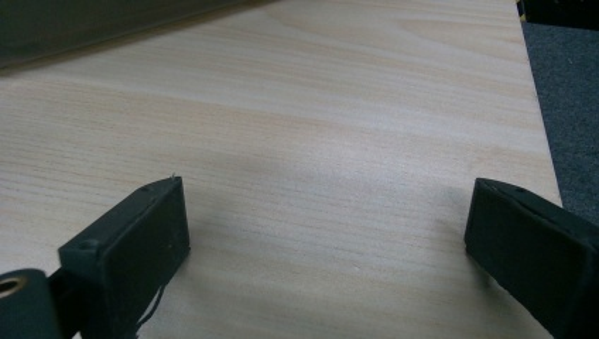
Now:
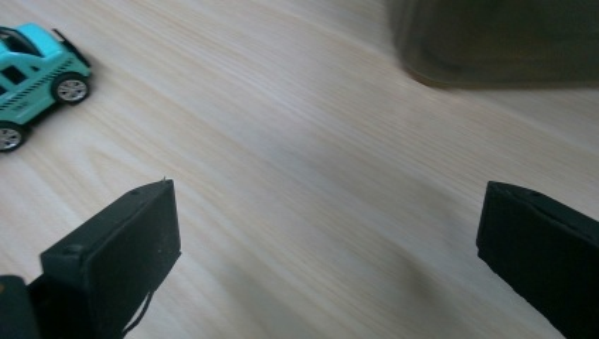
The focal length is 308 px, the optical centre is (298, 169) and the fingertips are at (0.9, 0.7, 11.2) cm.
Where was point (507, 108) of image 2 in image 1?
[75, 76]
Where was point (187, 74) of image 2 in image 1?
out of view
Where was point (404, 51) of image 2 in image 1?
out of view
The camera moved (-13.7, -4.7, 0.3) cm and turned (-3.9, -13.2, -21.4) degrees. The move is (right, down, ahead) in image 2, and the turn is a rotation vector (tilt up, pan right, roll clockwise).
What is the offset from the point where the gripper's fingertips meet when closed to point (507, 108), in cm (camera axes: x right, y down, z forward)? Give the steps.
Match in image 1: (75, 76)
Lens distortion: small
Without the rotation = (75, 76) rotated by (3.9, 13.2, 21.4) degrees = (210, 8)
Parallax in x = 210 - 507 = -297 px
Pixels from centre = 210 - 298 = -88 px
Depth = (focal length × move right - pixels from centre × move ahead) / parallax = (308 × (-13.7) - (-88) × 0.3) / (-297) = (-4219.6 - (-26.4)) / (-297) = -4193.2 / (-297) = 14.1 cm
Right of the camera = (x - centre x) × depth / focal length = (507 - 298) × 14.1 / 308 = 9.6 cm
Down from the camera = (y - centre y) × depth / focal length = (108 - 169) × 14.1 / 308 = -2.8 cm
Offset = (right, down, depth) - fingertips = (9.6, -2.8, 14.1) - (0.9, 0.7, 11.2) = (8.7, -3.5, 2.9) cm
Would the fingertips close on that exact spot? no
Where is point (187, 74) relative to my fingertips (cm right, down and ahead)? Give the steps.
Match in image 1: out of view, so can't triangulate
Depth ≈ 16.0 cm
Right of the camera = (x - centre x) × depth / focal length = (187 - 298) × 16.0 / 308 = -5.8 cm
Down from the camera = (y - centre y) × depth / focal length = (74 - 169) × 16.0 / 308 = -4.9 cm
Offset = (right, down, depth) - fingertips = (-5.8, -4.9, 16.0) - (0.9, 0.7, 11.2) = (-6.7, -5.6, 4.8) cm
Would the fingertips close on that exact spot? no
